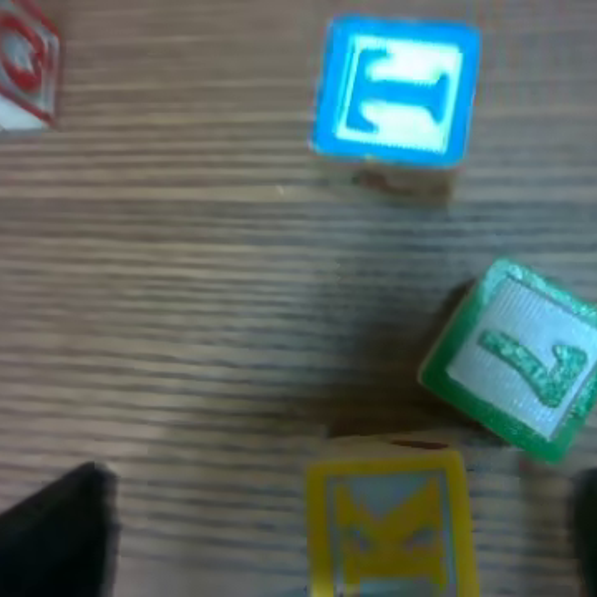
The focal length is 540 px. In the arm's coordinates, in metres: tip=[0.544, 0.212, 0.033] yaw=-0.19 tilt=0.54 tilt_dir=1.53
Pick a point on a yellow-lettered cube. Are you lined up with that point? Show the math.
Yellow-lettered cube: at (385, 523)
Going straight down, the gripper lands at: (356, 487)
Offset right in the picture ~ 0.005 m
Offset up in the picture ~ -0.006 m
Picture right, in the arm's axes = (cos(yaw), sin(yaw)) = (cos(-0.19), sin(-0.19)) = (0.982, -0.189)
Picture up, in the arm's axes = (-sin(yaw), cos(yaw)) = (0.189, 0.982)
Move = offset right * picture right + offset up * picture up = 0.005 * (0.982, -0.189) + (-0.006) * (0.189, 0.982) = (0.004, -0.007) m
Goal = tip + move = (0.544, 0.212) + (0.004, -0.007) = (0.548, 0.205) m
Distance to move = sqrt(0.004**2 + (-0.007)**2) = 0.008 m
Lined up (within 0.02 m)? 0.008 < 0.02, so yes
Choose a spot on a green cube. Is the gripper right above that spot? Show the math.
Green cube: at (526, 359)
Going straight down, the gripper lands at: (356, 487)
Offset right in the picture ~ 0.031 m
Offset up in the picture ~ 0.023 m
Picture right, in the arm's axes = (cos(yaw), sin(yaw)) = (cos(-0.19), sin(-0.19)) = (0.982, -0.189)
Picture up, in the arm's axes = (-sin(yaw), cos(yaw)) = (0.189, 0.982)
Move = offset right * picture right + offset up * picture up = 0.031 * (0.982, -0.189) + 0.023 * (0.189, 0.982) = (0.035, 0.017) m
Goal = tip + move = (0.544, 0.212) + (0.035, 0.017) = (0.579, 0.229) m
Distance to move = sqrt(0.035**2 + 0.017**2) = 0.039 m
Lined up (within 0.02 m)? 0.039 >= 0.02, so no
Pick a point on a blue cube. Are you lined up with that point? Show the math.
Blue cube: at (395, 92)
Going straight down, the gripper lands at: (356, 487)
Offset right in the picture ~ 0.007 m
Offset up in the picture ~ 0.076 m
Picture right, in the arm's axes = (cos(yaw), sin(yaw)) = (cos(-0.19), sin(-0.19)) = (0.982, -0.189)
Picture up, in the arm's axes = (-sin(yaw), cos(yaw)) = (0.189, 0.982)
Move = offset right * picture right + offset up * picture up = 0.007 * (0.982, -0.189) + 0.076 * (0.189, 0.982) = (0.021, 0.073) m
Goal = tip + move = (0.544, 0.212) + (0.021, 0.073) = (0.565, 0.285) m
Distance to move = sqrt(0.021**2 + 0.073**2) = 0.076 m
Lined up (within 0.02 m)? 0.076 >= 0.02, so no
